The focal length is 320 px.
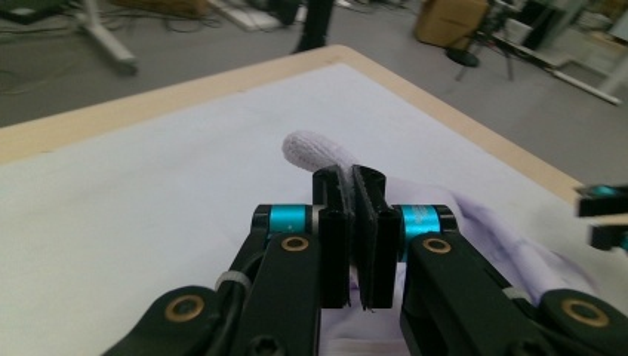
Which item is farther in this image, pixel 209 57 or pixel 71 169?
pixel 209 57

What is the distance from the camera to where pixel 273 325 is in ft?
0.164

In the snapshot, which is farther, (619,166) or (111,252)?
(619,166)

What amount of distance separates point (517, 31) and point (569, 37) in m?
1.043

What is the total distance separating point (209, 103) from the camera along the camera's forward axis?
0.361 m

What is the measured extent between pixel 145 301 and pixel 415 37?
110.44 inches

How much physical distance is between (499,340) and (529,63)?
3.412 meters

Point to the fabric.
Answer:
[319,152]

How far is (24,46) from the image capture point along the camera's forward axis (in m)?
1.446

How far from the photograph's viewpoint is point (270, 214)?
8.5cm

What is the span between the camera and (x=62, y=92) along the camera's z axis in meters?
1.290

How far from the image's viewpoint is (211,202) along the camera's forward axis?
10.51 inches

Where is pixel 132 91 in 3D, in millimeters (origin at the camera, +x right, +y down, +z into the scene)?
(-789, -376, 1387)

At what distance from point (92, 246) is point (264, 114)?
212 millimetres

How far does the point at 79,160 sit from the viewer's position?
0.878ft

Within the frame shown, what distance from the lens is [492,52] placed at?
2.724 metres

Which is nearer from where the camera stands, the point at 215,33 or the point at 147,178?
the point at 147,178

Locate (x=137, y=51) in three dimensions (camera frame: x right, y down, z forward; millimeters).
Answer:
(-894, -639, 1610)
